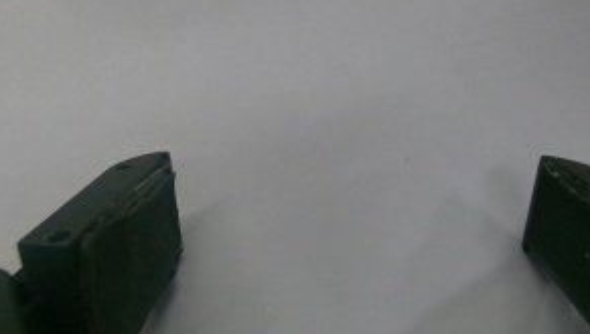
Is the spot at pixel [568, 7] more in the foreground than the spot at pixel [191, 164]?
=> no
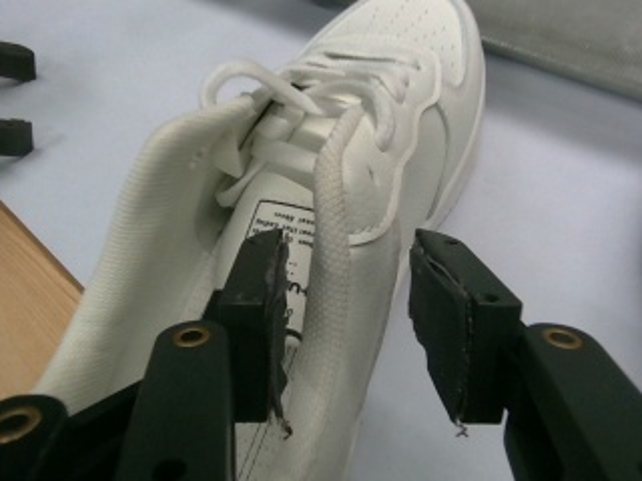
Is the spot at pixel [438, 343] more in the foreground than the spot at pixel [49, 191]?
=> yes
